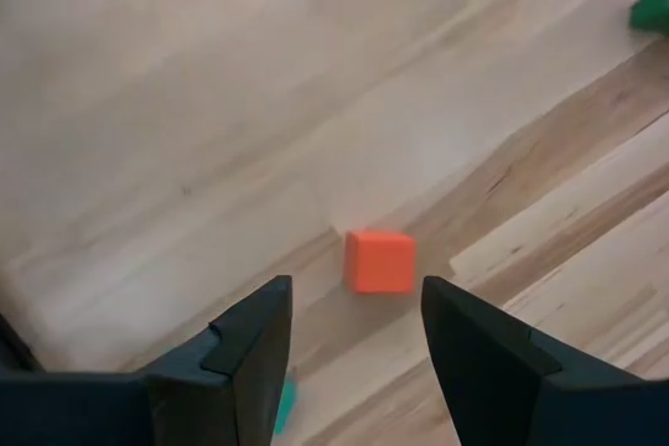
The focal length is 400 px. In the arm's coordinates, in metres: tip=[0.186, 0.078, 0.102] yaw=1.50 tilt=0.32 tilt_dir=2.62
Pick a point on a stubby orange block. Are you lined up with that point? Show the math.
Stubby orange block: at (378, 262)
Going straight down, the gripper lands at: (316, 248)
Offset right in the picture ~ 0.027 m
Offset up in the picture ~ -0.003 m
Picture right, in the arm's axes = (cos(yaw), sin(yaw)) = (cos(1.50), sin(1.50)) = (0.071, 0.997)
Picture up, in the arm's axes = (-sin(yaw), cos(yaw)) = (-0.997, 0.071)
Move = offset right * picture right + offset up * picture up = 0.027 * (0.071, 0.997) + (-0.003) * (-0.997, 0.071) = (0.005, 0.027) m
Target = tip + move = (0.186, 0.078) + (0.005, 0.027) = (0.191, 0.105) m
Distance to move = sqrt(0.005**2 + 0.027**2) = 0.027 m
Lined up (within 0.02 m)? 0.027 >= 0.02, so no
